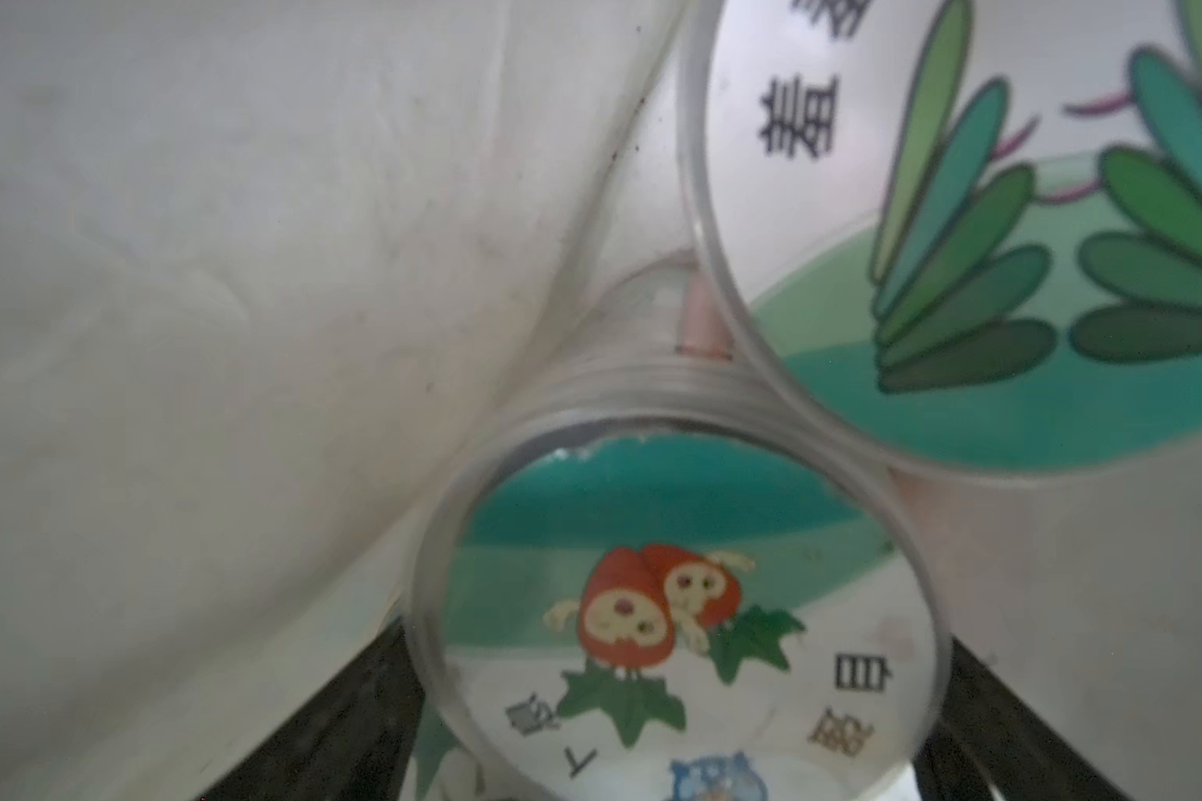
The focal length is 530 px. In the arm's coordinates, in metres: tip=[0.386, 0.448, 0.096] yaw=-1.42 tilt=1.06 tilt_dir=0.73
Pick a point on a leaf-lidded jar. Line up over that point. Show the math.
Leaf-lidded jar: pixel (1061, 167)
Going straight down, the gripper lands at: (669, 646)
Offset right in the image ≈ 0.071 m
Offset up in the image ≈ 0.050 m
Image right, in the arm's axes = (cos(yaw), sin(yaw)) = (cos(-1.42), sin(-1.42)) = (0.150, -0.989)
Image up, in the arm's axes = (-sin(yaw), cos(yaw)) = (0.989, 0.150)
Move = offset right * image right + offset up * image up = 0.071 * (0.150, -0.989) + 0.050 * (0.989, 0.150) = (0.060, -0.063) m
New position = tip + move = (0.386, 0.448) + (0.060, -0.063) = (0.446, 0.385) m
Length of the move = sqrt(0.060^2 + (-0.063)^2) = 0.087 m
Already lined up (within 0.02 m)? 0.087 >= 0.02, so no
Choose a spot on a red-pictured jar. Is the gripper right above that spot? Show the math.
Red-pictured jar: pixel (679, 613)
Going straight down, the gripper lands at: (669, 646)
Offset right in the image ≈ 0.018 m
Offset up in the image ≈ 0.007 m
Image right, in the arm's axes = (cos(yaw), sin(yaw)) = (cos(-1.42), sin(-1.42)) = (0.150, -0.989)
Image up, in the arm's axes = (-sin(yaw), cos(yaw)) = (0.989, 0.150)
Move = offset right * image right + offset up * image up = 0.018 * (0.150, -0.989) + 0.007 * (0.989, 0.150) = (0.010, -0.017) m
New position = tip + move = (0.386, 0.448) + (0.010, -0.017) = (0.396, 0.431) m
Length of the move = sqrt(0.010^2 + (-0.017)^2) = 0.01972 m
Lined up (within 0.02 m)? 0.01972 < 0.02, so yes
